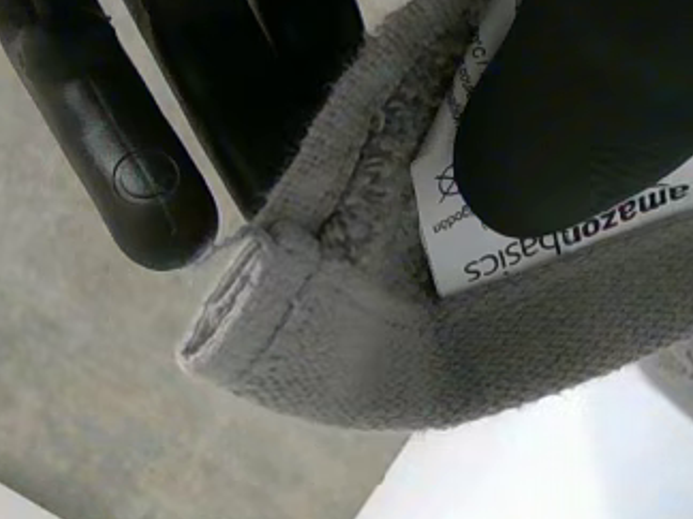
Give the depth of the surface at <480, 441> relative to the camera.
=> The surface at <480, 441> sits about 53.0cm away.
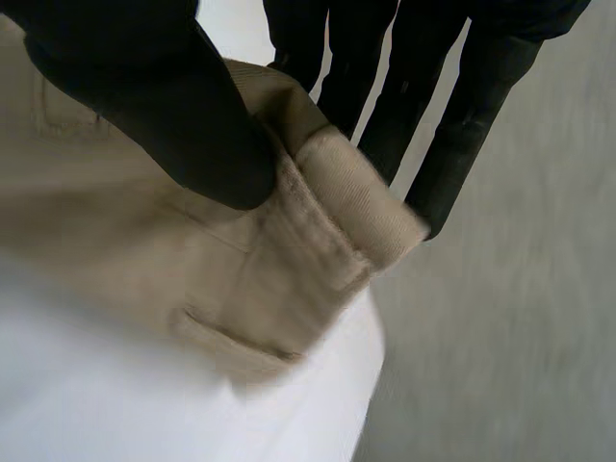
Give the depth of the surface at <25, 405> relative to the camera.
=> The surface at <25, 405> sits about 17.5cm away.
